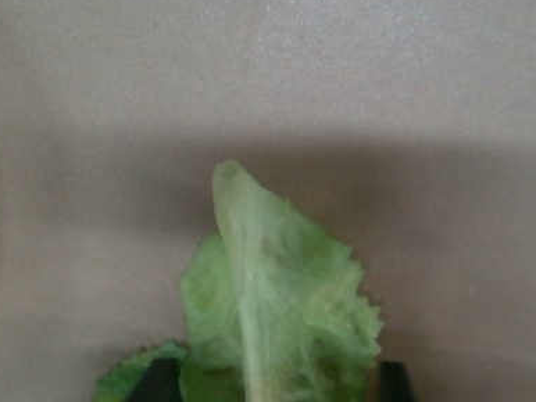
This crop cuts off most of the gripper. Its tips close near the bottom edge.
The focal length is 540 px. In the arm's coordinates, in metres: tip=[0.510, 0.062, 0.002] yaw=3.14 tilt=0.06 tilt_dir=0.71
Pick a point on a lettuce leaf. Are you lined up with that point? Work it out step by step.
Lettuce leaf: at (271, 344)
Going straight down, the gripper lands at: (281, 388)
Gap right in the image ≈ 0.000 m
Gap up in the image ≈ 0.021 m
Image right, in the arm's axes = (cos(yaw), sin(yaw)) = (cos(3.14), sin(3.14)) = (-1.000, 0.002)
Image up, in the arm's axes = (-sin(yaw), cos(yaw)) = (-0.002, -1.000)
Move = gap right × image right + gap up × image up = 0.000 × (-1.000, 0.002) + 0.021 × (-0.002, -1.000) = (0.000, -0.021) m
Goal = tip + move = (0.510, 0.062) + (0.000, -0.021) = (0.510, 0.041) m
Length of the move = √(0.000² + (-0.021)²) = 0.021 m
Lined up (within 0.02 m)? 0.021 ≥ 0.02, so no
